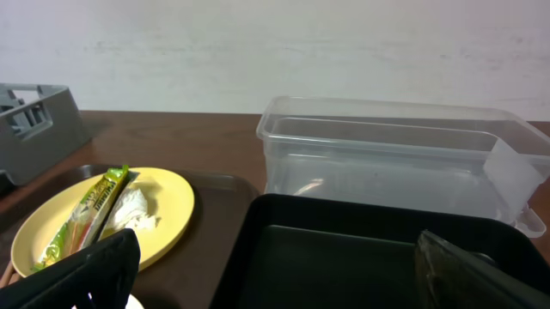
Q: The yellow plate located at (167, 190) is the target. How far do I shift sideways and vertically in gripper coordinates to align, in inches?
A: left 5.6 inches, then down 5.0 inches
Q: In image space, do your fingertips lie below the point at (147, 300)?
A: no
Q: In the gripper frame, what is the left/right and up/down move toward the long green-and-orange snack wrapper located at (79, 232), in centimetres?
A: left 19.7 centimetres, then down 11.9 centimetres
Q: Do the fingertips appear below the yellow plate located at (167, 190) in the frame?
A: yes
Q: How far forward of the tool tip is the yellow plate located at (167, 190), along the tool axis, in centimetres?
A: 24.5 centimetres
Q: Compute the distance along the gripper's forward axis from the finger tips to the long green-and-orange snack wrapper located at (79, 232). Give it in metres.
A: 0.149 metres
